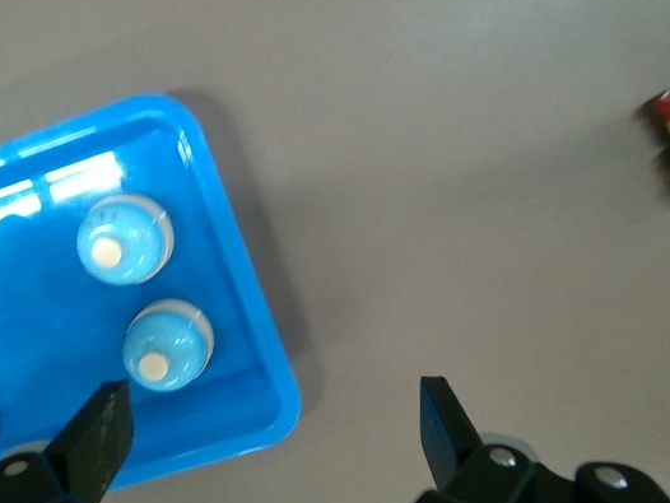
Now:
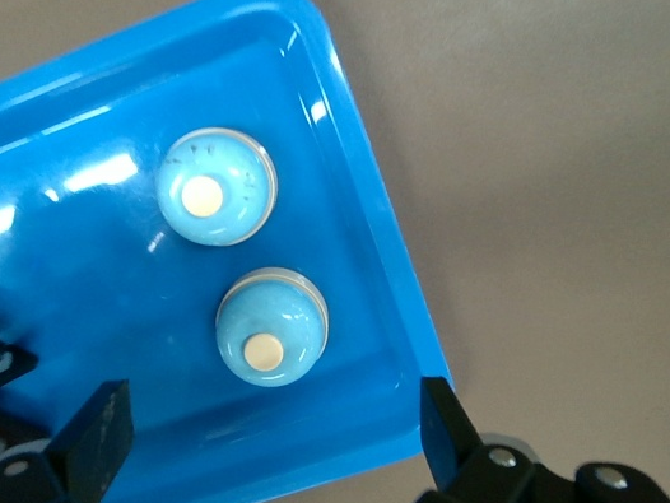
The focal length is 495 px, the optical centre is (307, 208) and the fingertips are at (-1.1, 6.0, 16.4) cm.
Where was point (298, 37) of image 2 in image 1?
[182, 135]
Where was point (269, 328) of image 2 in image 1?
[158, 348]
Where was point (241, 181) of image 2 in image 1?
[137, 240]
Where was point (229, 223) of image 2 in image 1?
[132, 269]
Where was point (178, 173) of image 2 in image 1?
[90, 234]
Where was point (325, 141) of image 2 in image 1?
[206, 210]
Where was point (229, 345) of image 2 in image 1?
[131, 360]
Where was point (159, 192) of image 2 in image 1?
[77, 247]
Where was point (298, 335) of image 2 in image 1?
[182, 353]
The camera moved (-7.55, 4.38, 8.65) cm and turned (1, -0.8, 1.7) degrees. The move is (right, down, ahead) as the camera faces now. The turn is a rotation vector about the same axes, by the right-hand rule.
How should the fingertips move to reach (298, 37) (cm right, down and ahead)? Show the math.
In image 1: (182, 135)
Lens distortion: small
Corrected for the turn = (182, 135) rotated by (-1, 0.8, -1.7) degrees = (188, 148)
Parallax in y = 148 - 37 = 111 px
Pixels from centre = 148 - 208 = -60 px
Depth = (focal length · move down - pixels from centre · move ahead) / parallax = (495 · 4.38 - (-60) · 8.65) / 111 = (2168.1 - (-519)) / 111 = 2687.1 / 111 = 24.2 cm
Right of the camera = (x - centre x) · depth / focal length = (298 - 307) · 24.2 / 495 = -0.4 cm
Down from the camera = (y - centre y) · depth / focal length = (37 - 208) · 24.2 / 495 = -8.4 cm
From the fingertips = (right, down, depth) - fingertips = (-0.4, -8.4, 24.2) - (-1.1, 6.0, 16.4) = (0.7, -14.4, 7.8) cm
Between the fingers? no
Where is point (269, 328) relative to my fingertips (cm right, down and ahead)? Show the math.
In image 1: (158, 348)
Lens distortion: small
Corrected for the turn = (158, 348) rotated by (-1, 0.8, -1.7) degrees = (169, 361)
Parallax in x = 169 - 269 = -100 px
Pixels from centre = 169 - 307 = -138 px
Depth = (focal length · move right - pixels from centre · move ahead) / parallax = (495 · (-7.55) - (-138) · 8.65) / (-100) = (-3737.25 - (-1193.7)) / (-100) = -2543.55 / (-100) = 25.4 cm
Right of the camera = (x - centre x) · depth / focal length = (269 - 307) · 25.4 / 495 = -1.9 cm
Down from the camera = (y - centre y) · depth / focal length = (328 - 208) · 25.4 / 495 = 6.2 cm
From the fingertips = (right, down, depth) - fingertips = (-1.9, 6.2, 25.4) - (-1.1, 6.0, 16.4) = (-0.8, 0.2, 9.0) cm
Between the fingers? no
